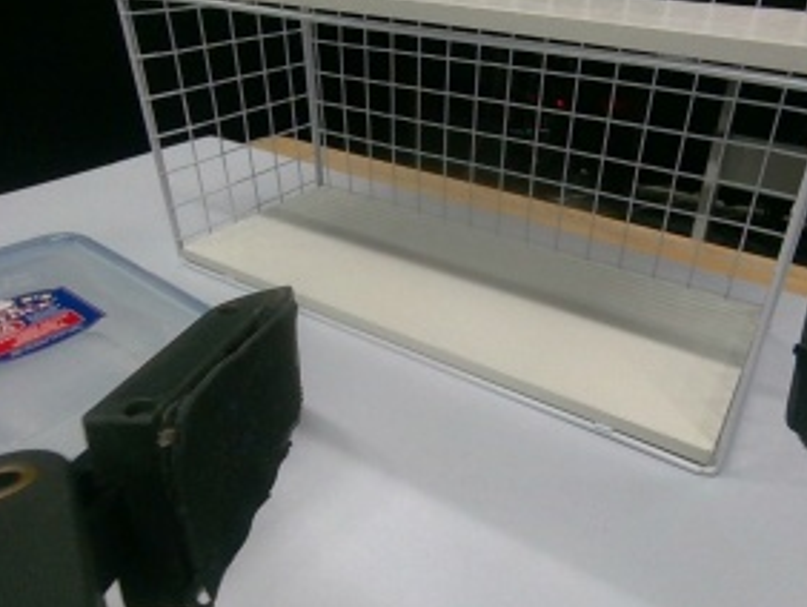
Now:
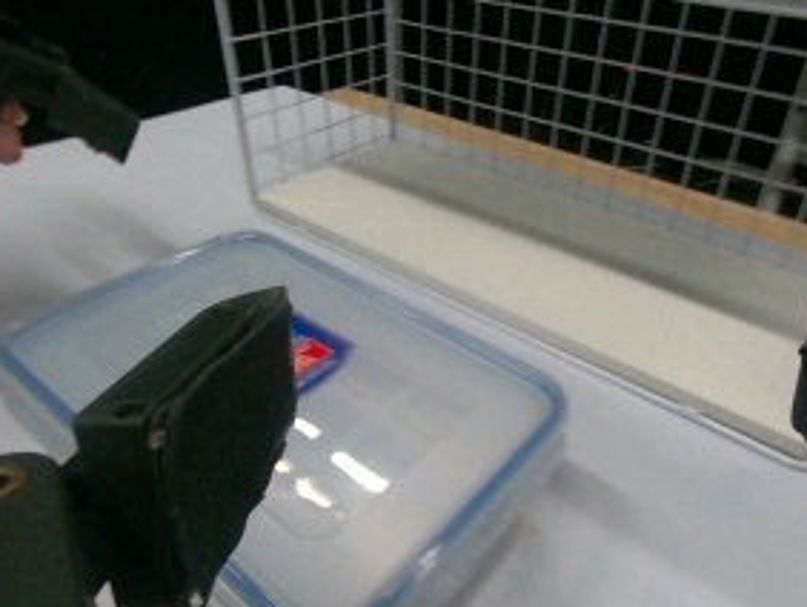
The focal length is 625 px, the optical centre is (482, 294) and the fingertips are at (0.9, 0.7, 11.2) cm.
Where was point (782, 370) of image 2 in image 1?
[692, 385]
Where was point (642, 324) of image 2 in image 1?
[556, 349]
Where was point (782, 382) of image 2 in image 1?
[691, 396]
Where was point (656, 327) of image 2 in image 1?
[570, 351]
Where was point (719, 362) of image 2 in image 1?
[631, 380]
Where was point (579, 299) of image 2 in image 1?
[496, 328]
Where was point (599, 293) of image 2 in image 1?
[515, 322]
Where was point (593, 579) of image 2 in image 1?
[506, 592]
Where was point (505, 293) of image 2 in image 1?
[425, 327]
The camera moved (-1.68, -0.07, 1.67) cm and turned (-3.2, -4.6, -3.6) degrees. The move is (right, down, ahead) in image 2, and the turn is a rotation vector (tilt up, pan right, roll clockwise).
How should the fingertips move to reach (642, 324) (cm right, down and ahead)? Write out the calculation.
Same point in image 1: (556, 349)
Lens distortion: small
Corrected for the turn = (556, 349) rotated by (3.2, 4.6, 3.6) degrees = (605, 321)
Parallax in x = 605 - 642 = -37 px
Pixels from centre = 605 - 482 = 123 px
Depth = (focal length * move right - pixels from centre * move ahead) / parallax = (625 * (-1.68) - 123 * 1.67) / (-37) = (-1050 - 205.41) / (-37) = -1255.41 / (-37) = 33.9 cm
Right of the camera = (x - centre x) * depth / focal length = (642 - 482) * 33.9 / 625 = 8.7 cm
Down from the camera = (y - centre y) * depth / focal length = (324 - 294) * 33.9 / 625 = 1.6 cm
Offset = (right, down, depth) - fingertips = (8.7, 1.6, 33.9) - (0.9, 0.7, 11.2) = (7.8, 0.9, 22.7) cm
Would the fingertips close on that exact spot? no
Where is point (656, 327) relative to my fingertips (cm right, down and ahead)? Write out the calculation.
Same point in image 1: (570, 351)
Lens distortion: small
Corrected for the turn = (570, 351) rotated by (3.2, 4.6, 3.6) degrees = (619, 324)
Parallax in x = 619 - 656 = -37 px
Pixels from centre = 619 - 482 = 137 px
Depth = (focal length * move right - pixels from centre * move ahead) / parallax = (625 * (-1.68) - 137 * 1.67) / (-37) = (-1050 - 228.79) / (-37) = -1278.79 / (-37) = 34.6 cm
Right of the camera = (x - centre x) * depth / focal length = (656 - 482) * 34.6 / 625 = 9.6 cm
Down from the camera = (y - centre y) * depth / focal length = (327 - 294) * 34.6 / 625 = 1.8 cm
Offset = (right, down, depth) - fingertips = (9.6, 1.8, 34.6) - (0.9, 0.7, 11.2) = (8.7, 1.1, 23.4) cm
Would the fingertips close on that exact spot? no
